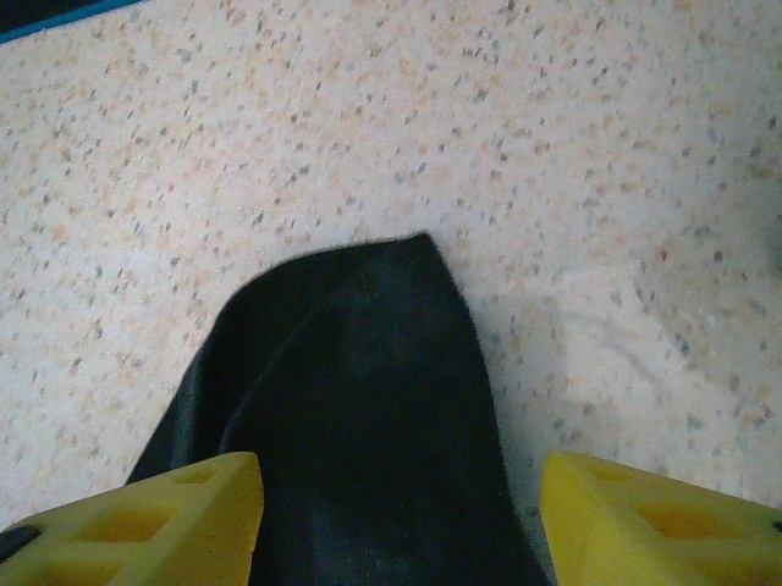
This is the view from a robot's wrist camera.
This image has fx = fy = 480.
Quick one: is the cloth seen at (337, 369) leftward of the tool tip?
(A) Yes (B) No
(A)
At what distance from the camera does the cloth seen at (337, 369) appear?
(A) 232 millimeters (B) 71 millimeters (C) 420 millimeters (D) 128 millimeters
(D)
